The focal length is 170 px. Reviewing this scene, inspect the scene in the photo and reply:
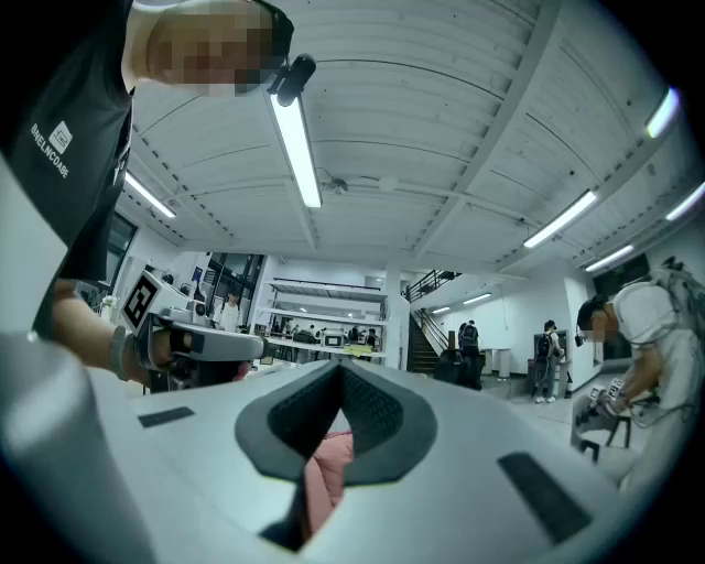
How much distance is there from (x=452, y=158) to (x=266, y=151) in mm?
1892

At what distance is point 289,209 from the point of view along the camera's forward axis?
89.89 inches

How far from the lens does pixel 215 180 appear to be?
1.697 m

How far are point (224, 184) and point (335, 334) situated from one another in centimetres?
261.0

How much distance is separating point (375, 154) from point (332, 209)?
995 mm

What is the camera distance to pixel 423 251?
2661 millimetres

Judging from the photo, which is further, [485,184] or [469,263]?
[469,263]

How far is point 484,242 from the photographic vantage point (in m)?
2.360

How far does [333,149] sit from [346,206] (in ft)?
2.728

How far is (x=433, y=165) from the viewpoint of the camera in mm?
1384

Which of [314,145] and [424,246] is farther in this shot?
[424,246]

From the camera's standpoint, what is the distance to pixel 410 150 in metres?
1.286

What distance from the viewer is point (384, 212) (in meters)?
2.158

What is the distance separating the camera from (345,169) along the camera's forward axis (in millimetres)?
1595

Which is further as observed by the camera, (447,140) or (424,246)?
(424,246)

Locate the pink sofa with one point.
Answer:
[328, 464]

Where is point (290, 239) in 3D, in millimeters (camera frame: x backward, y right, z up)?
(-3099, -1058, 809)

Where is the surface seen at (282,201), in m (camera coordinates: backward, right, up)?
(-2.110, -0.865, 1.116)
